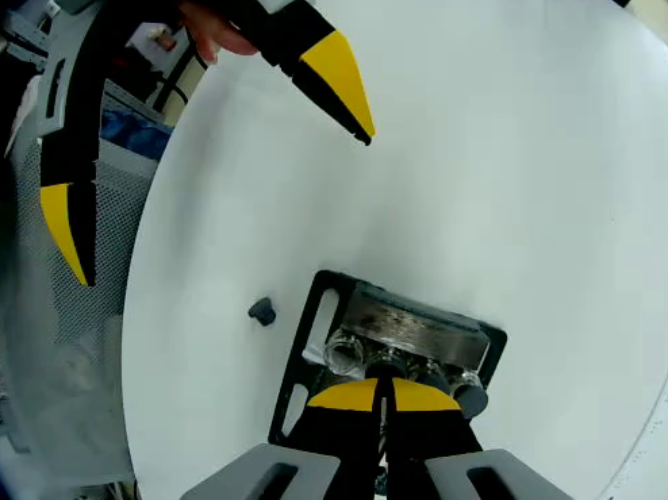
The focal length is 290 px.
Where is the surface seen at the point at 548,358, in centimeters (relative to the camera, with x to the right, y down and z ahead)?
(15.8, 8.5, 16.1)

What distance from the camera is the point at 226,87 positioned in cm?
21.9

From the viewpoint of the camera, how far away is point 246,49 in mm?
115

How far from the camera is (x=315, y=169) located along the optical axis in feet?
0.653

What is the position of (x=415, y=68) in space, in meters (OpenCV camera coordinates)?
(0.061, -0.146, 0.189)

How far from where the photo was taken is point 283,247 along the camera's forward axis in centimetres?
20.1

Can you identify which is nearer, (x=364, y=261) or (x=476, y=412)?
(x=476, y=412)

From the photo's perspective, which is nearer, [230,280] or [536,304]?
[536,304]

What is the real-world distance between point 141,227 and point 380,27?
0.932 feet

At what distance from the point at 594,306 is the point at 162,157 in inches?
15.68

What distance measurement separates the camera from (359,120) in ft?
0.361

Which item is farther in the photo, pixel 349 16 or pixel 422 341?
pixel 349 16

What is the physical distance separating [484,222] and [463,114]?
0.084 m

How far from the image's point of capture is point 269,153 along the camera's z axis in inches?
8.13

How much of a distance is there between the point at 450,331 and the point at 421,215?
0.081m

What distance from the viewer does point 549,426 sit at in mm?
155

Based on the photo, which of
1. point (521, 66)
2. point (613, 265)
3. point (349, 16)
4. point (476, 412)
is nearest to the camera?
point (476, 412)

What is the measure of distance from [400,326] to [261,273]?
10.8 centimetres

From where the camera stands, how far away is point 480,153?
0.585 ft

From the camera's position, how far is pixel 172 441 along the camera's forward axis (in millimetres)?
217

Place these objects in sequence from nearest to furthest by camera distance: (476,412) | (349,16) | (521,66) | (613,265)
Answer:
(476,412) → (613,265) → (521,66) → (349,16)

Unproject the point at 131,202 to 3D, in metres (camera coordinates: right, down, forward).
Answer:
(-0.207, -0.046, 0.236)

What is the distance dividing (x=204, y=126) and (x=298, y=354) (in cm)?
20.4
